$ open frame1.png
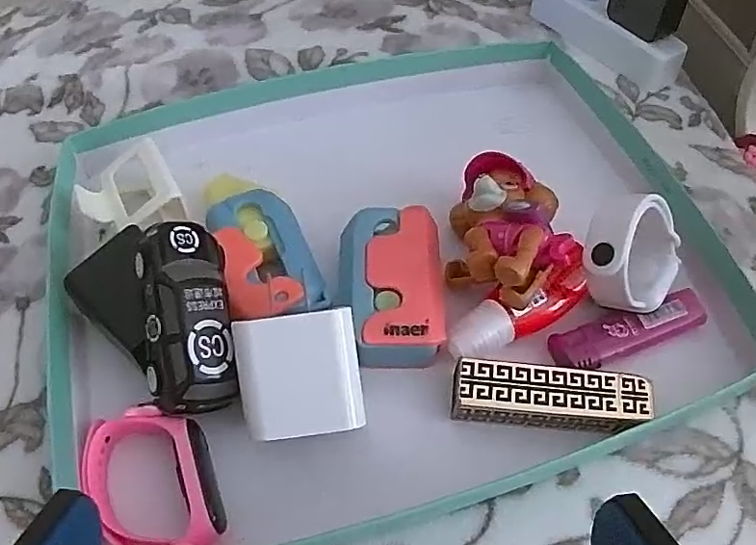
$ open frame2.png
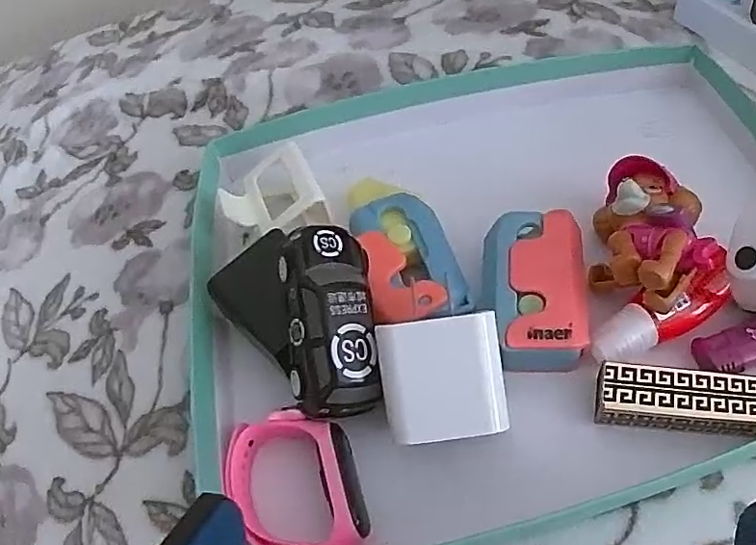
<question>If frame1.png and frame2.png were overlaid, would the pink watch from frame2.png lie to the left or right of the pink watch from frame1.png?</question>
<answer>Right</answer>
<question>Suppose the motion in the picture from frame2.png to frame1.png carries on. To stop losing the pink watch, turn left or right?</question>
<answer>Left</answer>
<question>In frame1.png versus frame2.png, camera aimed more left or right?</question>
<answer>Right</answer>
